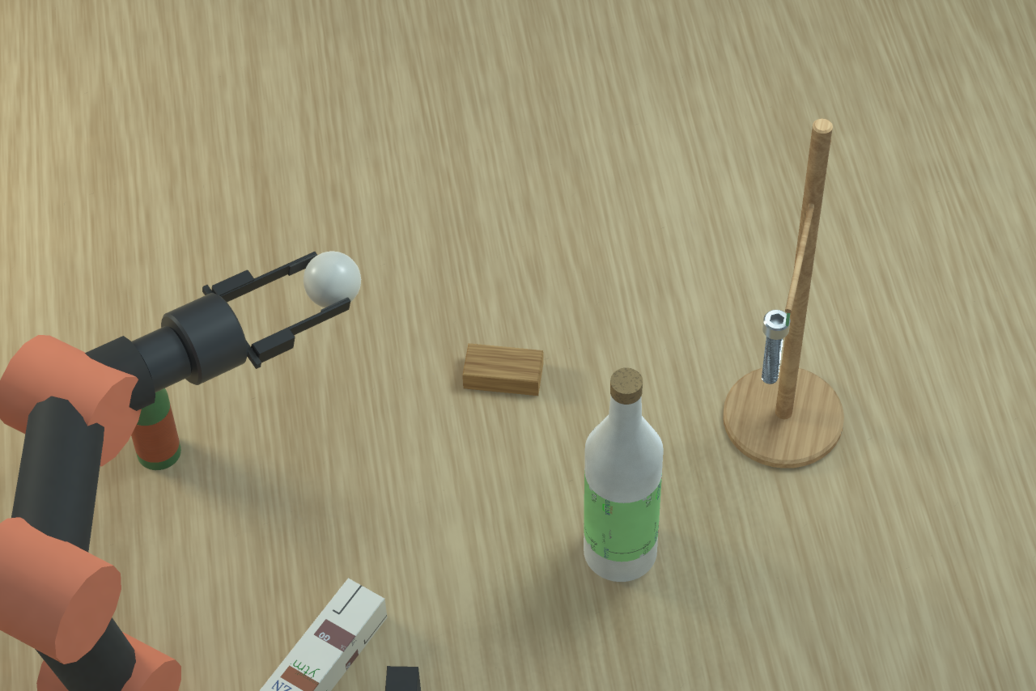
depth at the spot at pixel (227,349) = 7.0 feet
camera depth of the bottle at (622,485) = 7.1 feet
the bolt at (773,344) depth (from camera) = 6.9 feet
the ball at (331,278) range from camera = 7.2 feet
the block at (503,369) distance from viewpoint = 8.0 feet
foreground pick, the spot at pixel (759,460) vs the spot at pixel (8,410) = the spot at pixel (8,410)
